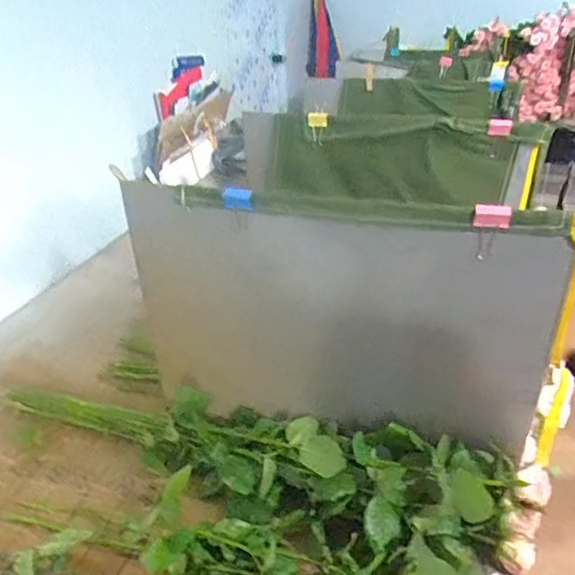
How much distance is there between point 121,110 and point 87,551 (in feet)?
5.66

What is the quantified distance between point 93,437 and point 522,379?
59.9 cm

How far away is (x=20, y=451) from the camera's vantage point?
78.1cm

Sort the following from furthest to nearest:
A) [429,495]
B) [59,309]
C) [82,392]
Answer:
[59,309]
[82,392]
[429,495]

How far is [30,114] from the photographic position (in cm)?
211.2

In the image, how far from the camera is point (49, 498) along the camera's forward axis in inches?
27.89

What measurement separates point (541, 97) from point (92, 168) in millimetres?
1950

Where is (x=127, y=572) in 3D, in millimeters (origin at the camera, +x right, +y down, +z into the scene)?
(-187, 334, 626)

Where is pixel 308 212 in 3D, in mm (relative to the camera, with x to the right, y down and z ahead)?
(22, -77, 554)

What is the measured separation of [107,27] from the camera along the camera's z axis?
1.83 metres

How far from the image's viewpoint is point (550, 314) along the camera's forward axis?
56.7 cm

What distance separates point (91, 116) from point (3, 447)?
5.195 feet

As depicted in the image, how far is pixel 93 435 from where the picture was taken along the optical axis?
79.7 cm

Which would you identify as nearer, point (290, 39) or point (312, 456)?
point (312, 456)

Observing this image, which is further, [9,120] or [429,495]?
[9,120]

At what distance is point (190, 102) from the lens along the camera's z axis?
1823 millimetres

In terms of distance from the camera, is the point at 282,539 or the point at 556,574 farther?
the point at 556,574

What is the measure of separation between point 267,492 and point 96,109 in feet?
5.87

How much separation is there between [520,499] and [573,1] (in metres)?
2.28

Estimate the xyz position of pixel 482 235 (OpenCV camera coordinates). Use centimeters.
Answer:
(19.2, -5.2, 52.6)

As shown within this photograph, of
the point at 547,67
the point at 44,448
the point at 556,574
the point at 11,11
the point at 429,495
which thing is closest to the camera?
the point at 429,495

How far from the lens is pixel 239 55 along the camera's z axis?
221.3cm

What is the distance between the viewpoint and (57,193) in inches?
64.98
